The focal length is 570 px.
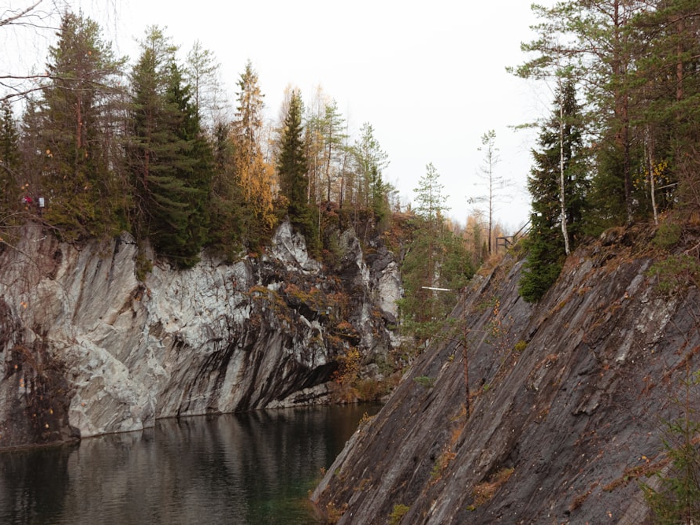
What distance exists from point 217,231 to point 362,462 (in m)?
34.6

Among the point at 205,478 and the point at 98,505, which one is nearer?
the point at 98,505

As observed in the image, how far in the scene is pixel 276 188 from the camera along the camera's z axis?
66.4 meters

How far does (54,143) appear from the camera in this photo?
536 cm

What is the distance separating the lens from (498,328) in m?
21.0

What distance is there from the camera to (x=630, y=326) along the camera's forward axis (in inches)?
511

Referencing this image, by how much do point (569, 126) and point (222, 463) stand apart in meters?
27.4

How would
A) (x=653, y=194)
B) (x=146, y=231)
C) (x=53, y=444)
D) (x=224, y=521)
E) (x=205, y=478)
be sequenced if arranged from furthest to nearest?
1. (x=146, y=231)
2. (x=53, y=444)
3. (x=205, y=478)
4. (x=224, y=521)
5. (x=653, y=194)

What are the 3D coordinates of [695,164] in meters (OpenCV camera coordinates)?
(6.03, -1.70, 9.93)

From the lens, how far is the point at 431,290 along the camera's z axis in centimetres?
4840

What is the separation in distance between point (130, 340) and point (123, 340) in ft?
2.13

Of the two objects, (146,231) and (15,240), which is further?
(146,231)

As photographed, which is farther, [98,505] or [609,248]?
[98,505]

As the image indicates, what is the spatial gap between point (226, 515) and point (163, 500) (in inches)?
162

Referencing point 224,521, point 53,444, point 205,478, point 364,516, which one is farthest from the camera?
point 53,444

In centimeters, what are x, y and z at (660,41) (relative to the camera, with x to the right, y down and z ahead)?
(697, -497, 1280)

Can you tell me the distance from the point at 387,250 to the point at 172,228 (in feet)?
102

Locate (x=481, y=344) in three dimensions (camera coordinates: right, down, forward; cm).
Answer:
(509, 317, 2203)

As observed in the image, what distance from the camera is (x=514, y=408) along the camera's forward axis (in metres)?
14.6

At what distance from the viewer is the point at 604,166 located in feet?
61.2

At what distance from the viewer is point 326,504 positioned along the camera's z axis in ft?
80.8

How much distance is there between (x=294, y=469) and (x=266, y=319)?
24.0 meters

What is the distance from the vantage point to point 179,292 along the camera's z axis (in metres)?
51.4
